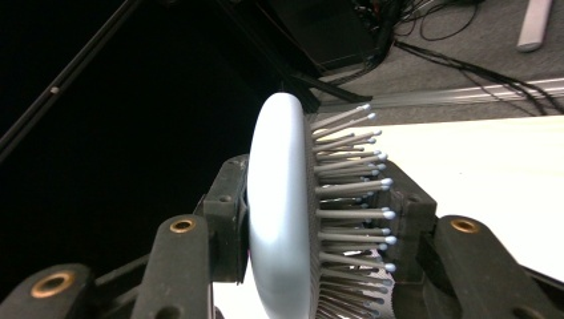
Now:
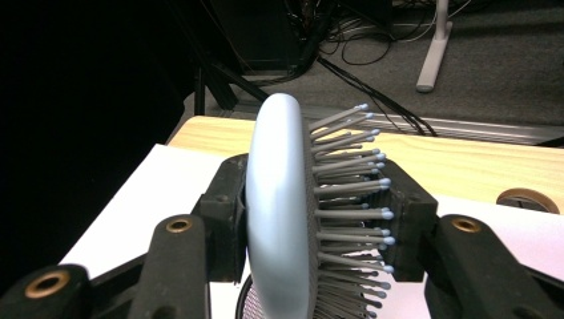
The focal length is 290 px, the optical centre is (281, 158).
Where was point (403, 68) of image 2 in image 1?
[497, 29]
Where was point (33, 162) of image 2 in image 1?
[172, 186]
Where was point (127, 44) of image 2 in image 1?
[220, 77]
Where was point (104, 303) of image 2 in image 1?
on the gripper
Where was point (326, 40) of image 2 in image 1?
[400, 21]
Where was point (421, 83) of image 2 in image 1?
[523, 41]
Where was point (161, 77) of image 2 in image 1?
[251, 97]
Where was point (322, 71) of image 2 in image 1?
[401, 55]
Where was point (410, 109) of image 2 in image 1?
[513, 75]
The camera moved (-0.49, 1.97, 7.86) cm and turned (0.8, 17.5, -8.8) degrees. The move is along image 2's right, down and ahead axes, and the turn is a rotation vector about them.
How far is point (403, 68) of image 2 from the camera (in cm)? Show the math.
In image 1: (497, 29)
Lens distortion: small
Without the rotation = (497, 29) rotated by (-0.8, -17.5, 8.8) degrees = (395, 76)
Parallax in x = 395 - 403 = -8 px, too small to triangulate
Estimated depth ≈ 140.7 cm
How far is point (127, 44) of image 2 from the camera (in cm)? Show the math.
In image 1: (220, 77)
Lens distortion: small
Without the rotation = (220, 77) rotated by (-0.8, -17.5, 8.8) degrees = (134, 56)
Parallax in y = 56 - 44 = 12 px
Pixels from centre = 56 - 158 = -102 px
Depth = (focal length × move down - pixels from centre × move ahead) / parallax = (290 × 1.97 - (-102) × 7.86) / 12 = (571.3 - (-801.72)) / 12 = 1373.02 / 12 = 114.4 cm
